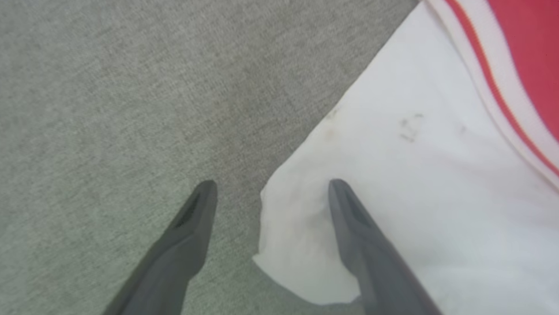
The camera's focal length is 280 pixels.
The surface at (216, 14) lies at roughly 12 centimetres from the camera.
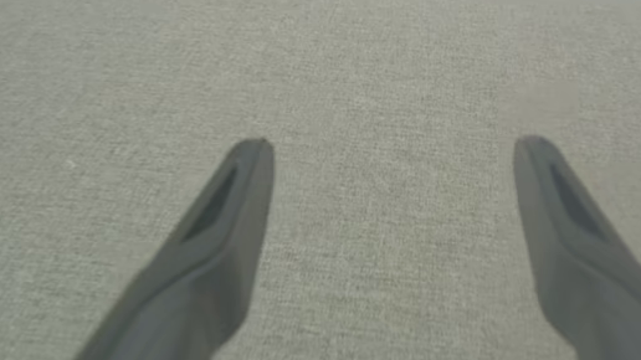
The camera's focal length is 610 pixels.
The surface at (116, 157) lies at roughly 26 centimetres from the camera.
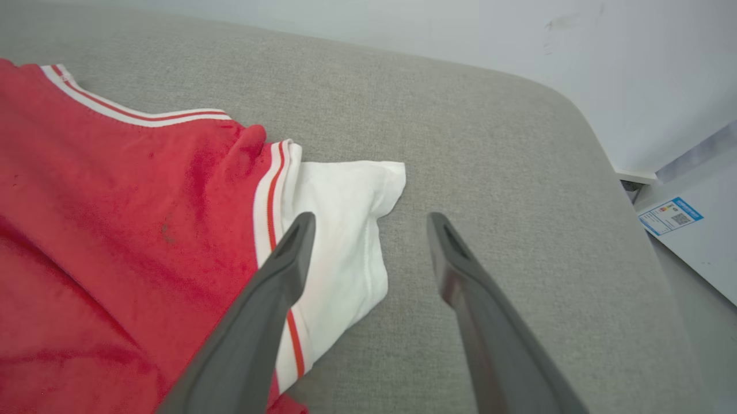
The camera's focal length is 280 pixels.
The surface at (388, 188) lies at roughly 21 centimetres from the camera.
